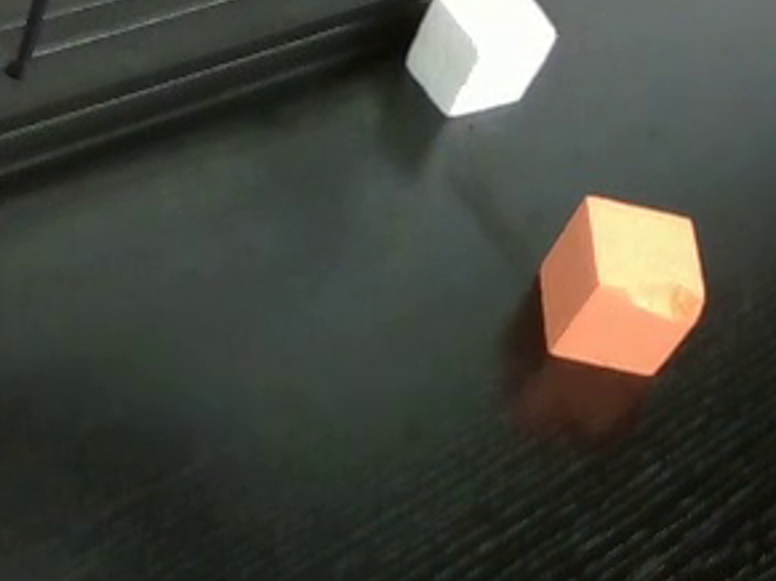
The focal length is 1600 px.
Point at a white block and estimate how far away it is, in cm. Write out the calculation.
Location: (484, 41)
Endpoints: (435, 0), (523, 89)
Span in pixels = sqrt((523 - 435)**2 + (89 - 0)**2) = 125 px
Actual span ~ 4.5 cm
Depth = focal length * actual span / span in pixels = 1600 * 4.5 / 125 = 57.6 cm
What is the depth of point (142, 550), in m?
0.412
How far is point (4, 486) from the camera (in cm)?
41.0
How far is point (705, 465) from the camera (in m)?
0.498
